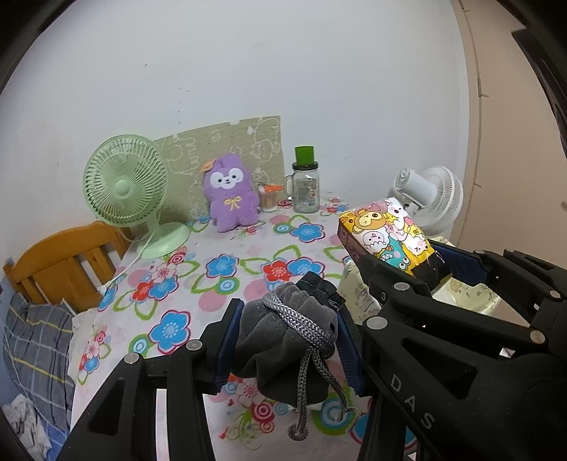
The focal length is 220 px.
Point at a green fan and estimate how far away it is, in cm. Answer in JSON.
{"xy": [124, 178], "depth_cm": 34.9}
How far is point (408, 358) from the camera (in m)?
0.047
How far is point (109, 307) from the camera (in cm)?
35.7
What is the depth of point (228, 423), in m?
0.194
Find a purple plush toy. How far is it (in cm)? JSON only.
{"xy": [227, 184], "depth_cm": 56.0}
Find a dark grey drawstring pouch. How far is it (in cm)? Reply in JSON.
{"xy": [288, 333], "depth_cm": 9.0}
